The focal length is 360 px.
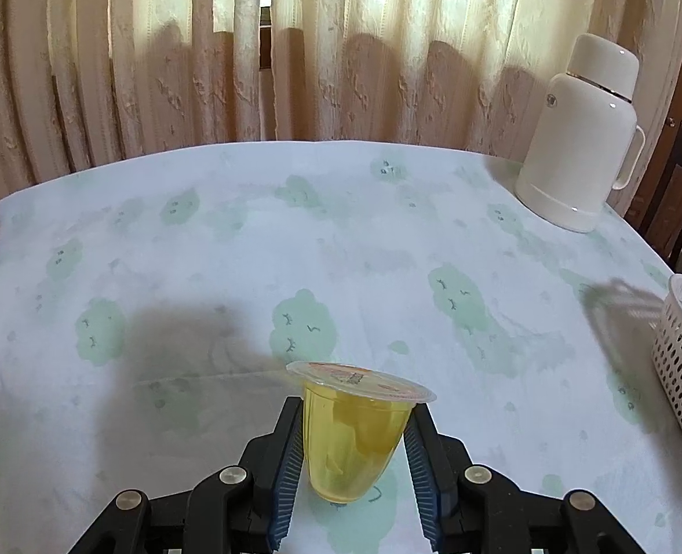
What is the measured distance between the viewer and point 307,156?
401 millimetres

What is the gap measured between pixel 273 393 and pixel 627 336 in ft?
0.995

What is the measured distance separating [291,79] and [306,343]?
755mm

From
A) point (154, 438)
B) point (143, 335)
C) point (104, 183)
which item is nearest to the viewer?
point (154, 438)

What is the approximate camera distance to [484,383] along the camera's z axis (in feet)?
0.674

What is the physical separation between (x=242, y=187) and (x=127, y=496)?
0.346 m

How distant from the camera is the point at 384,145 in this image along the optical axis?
0.425m

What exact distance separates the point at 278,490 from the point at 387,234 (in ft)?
0.889

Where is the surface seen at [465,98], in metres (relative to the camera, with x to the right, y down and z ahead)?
(0.320, -0.485, 0.826)

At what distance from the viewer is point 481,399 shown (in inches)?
7.74

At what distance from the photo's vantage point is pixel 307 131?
80.4cm

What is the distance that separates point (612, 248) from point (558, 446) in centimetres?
31.7

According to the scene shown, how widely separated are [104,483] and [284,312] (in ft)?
0.532

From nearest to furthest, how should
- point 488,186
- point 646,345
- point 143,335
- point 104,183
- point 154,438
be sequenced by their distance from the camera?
1. point 154,438
2. point 143,335
3. point 646,345
4. point 104,183
5. point 488,186

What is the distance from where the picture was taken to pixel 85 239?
0.296 metres

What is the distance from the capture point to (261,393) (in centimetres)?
19.3

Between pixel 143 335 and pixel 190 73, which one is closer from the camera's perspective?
pixel 143 335

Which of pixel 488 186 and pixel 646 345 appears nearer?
pixel 646 345

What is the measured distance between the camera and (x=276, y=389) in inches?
7.70

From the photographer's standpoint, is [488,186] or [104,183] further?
[488,186]

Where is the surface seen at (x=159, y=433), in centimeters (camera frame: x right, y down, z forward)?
(-10.3, 8.4, 16.6)

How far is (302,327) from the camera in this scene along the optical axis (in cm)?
23.3

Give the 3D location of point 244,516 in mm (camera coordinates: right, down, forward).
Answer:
(-22, 51, 62)
